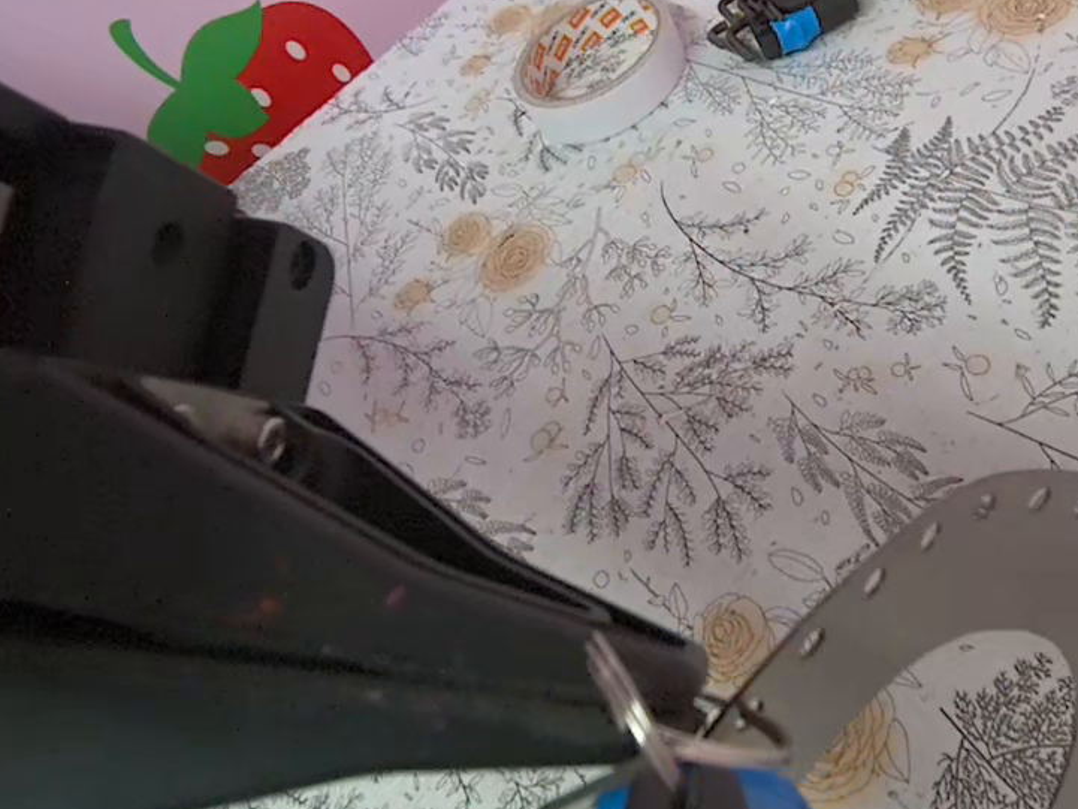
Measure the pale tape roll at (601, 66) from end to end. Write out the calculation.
Real size ≈ 9.2 cm
Endpoints: (516, 92), (682, 41)
Size in pixels = √((682 − 516)² + (92 − 41)²) = 174 px
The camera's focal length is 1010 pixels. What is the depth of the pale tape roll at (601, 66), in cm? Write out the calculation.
Distance = focal length × real size ÷ size in pixels = 1010 × 9.2 ÷ 174 = 53.4 cm
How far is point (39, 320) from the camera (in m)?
0.126
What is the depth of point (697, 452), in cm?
37.6
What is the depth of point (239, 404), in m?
0.138
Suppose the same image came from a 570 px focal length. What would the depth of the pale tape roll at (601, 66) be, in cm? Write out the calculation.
Distance = focal length × real size ÷ size in pixels = 570 × 9.2 ÷ 174 = 30.1 cm
